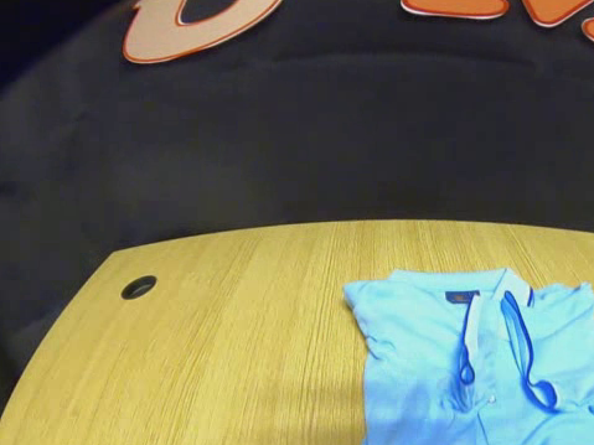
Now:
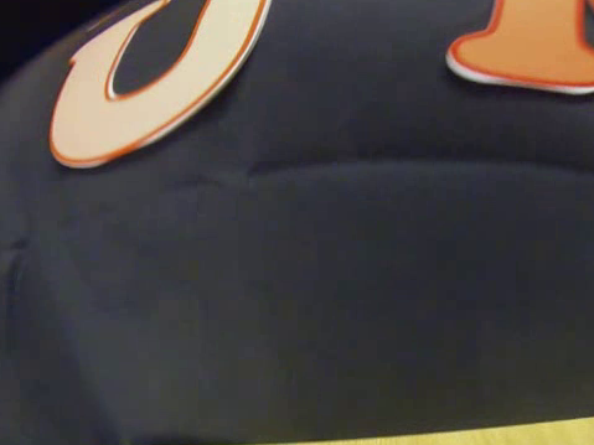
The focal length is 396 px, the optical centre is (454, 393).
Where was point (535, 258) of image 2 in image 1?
[448, 107]
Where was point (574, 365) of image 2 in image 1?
[478, 180]
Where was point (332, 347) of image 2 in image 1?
[314, 157]
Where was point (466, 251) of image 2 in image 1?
[404, 101]
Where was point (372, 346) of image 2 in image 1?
[340, 156]
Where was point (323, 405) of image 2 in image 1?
[302, 198]
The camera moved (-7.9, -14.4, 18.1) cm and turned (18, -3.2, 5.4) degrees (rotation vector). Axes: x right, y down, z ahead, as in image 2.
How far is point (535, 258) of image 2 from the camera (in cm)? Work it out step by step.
In image 1: (448, 107)
Lens distortion: too large to triangulate
Estimated depth ≈ 29.4 cm
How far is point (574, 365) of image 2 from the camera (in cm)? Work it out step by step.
In image 1: (478, 180)
Lens distortion: too large to triangulate
Estimated depth ≈ 37.6 cm
